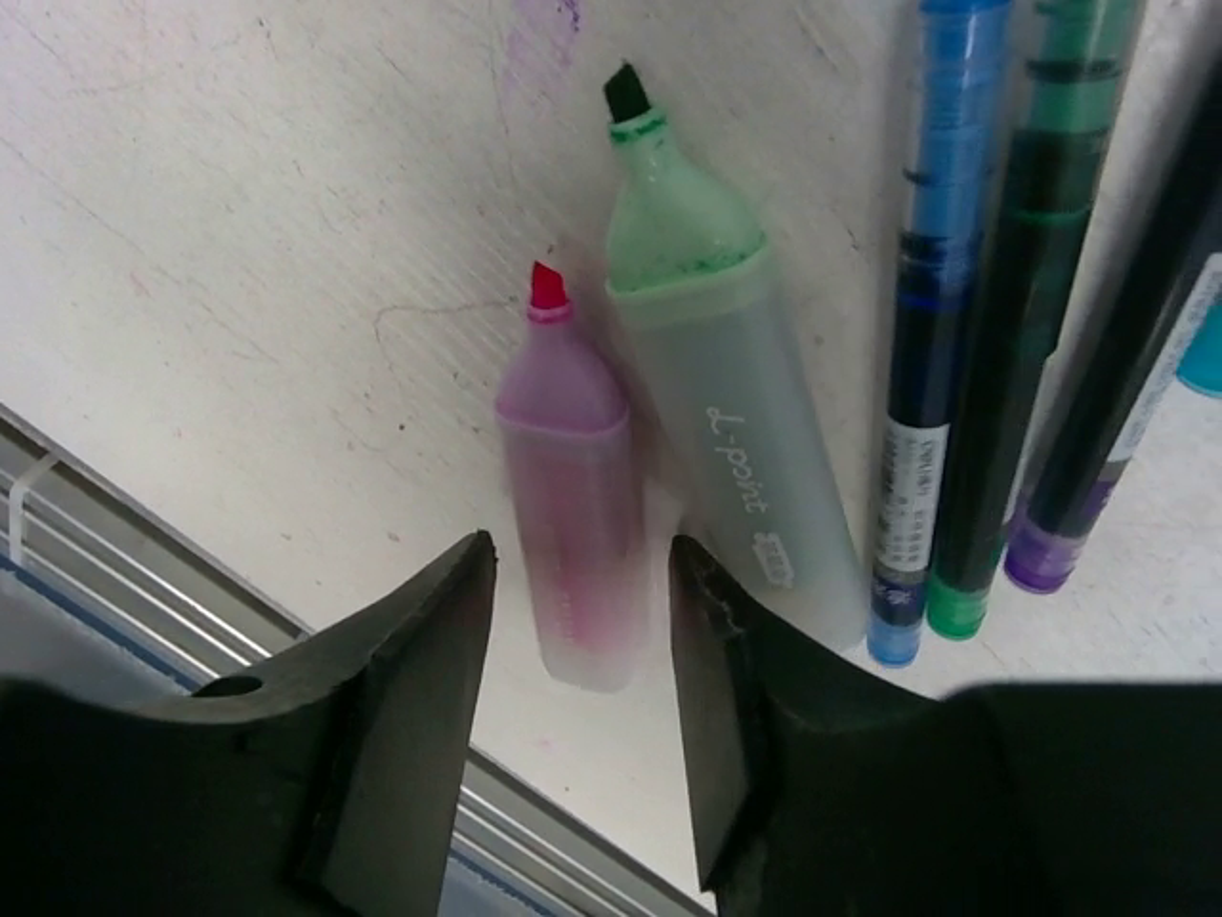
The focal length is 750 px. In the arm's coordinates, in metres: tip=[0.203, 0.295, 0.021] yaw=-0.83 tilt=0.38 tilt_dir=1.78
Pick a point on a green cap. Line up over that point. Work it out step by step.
Green cap: pixel (957, 612)
Spot straight below the gripper: (579, 553)
Gap right in the picture ≈ 0.068 m
Gap up in the picture ≈ 0.009 m (measured parallel to the ground, though from here the point appears below the landing spot)
Picture right, in the arm's axes = (cos(yaw), sin(yaw)) = (cos(-0.83), sin(-0.83)) = (0.675, -0.738)
Picture up, in the arm's axes = (-sin(yaw), cos(yaw)) = (0.738, 0.675)
Move = gap right × picture right + gap up × picture up = 0.068 × (0.675, -0.738) + 0.009 × (0.738, 0.675) = (0.053, -0.044) m
New position = tip + move = (0.203, 0.295) + (0.053, -0.044) = (0.256, 0.251) m
Length of the move = √(0.053² + (-0.044)²) = 0.069 m
Lined up already (within 0.02 m)? 0.069 ≥ 0.02, so no
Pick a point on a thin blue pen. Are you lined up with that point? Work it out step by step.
Thin blue pen: pixel (957, 85)
Spot straight below the gripper: (579, 553)
Gap right in the picture ≈ 0.046 m
Gap up in the picture ≈ 0.090 m
Picture right, in the arm's axes = (cos(yaw), sin(yaw)) = (cos(-0.83), sin(-0.83)) = (0.675, -0.738)
Picture up, in the arm's axes = (-sin(yaw), cos(yaw)) = (0.738, 0.675)
Move = gap right × picture right + gap up × picture up = 0.046 × (0.675, -0.738) + 0.090 × (0.738, 0.675) = (0.097, 0.027) m
New position = tip + move = (0.203, 0.295) + (0.097, 0.027) = (0.300, 0.322) m
Length of the move = √(0.097² + 0.027²) = 0.101 m
Lined up (within 0.02 m)? 0.101 ≥ 0.02, so no
